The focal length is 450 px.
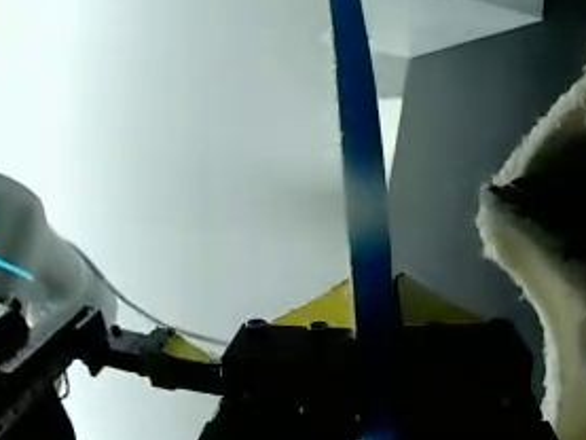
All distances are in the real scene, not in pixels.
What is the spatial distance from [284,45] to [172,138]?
502 mm

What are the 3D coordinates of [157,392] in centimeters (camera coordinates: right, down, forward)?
(-55.3, 69.8, 163.6)

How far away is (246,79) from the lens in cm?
144.9

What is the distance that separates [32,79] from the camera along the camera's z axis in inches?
57.61

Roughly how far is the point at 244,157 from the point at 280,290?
1.630 ft

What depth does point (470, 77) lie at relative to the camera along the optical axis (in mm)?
402

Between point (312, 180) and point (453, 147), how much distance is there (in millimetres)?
1107

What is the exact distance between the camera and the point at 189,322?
1.669m

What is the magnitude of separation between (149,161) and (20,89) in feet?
2.085

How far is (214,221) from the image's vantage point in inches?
61.82

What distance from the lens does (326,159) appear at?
1525mm

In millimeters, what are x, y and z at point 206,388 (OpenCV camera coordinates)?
(-46, 85, 211)

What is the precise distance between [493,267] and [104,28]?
5.072 ft

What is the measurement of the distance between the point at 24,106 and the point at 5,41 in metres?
0.284

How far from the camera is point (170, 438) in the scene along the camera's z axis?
169.4 centimetres

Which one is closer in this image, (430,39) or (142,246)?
(430,39)

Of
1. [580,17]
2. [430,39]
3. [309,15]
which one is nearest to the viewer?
[580,17]

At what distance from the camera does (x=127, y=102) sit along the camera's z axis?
58.21 inches

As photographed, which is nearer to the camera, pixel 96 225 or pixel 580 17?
pixel 580 17

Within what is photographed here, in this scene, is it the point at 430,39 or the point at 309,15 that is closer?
the point at 430,39

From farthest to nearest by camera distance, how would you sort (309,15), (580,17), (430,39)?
(309,15)
(430,39)
(580,17)

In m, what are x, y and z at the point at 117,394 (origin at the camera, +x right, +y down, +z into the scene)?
(-0.743, 0.745, 1.662)

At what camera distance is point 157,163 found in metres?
1.527
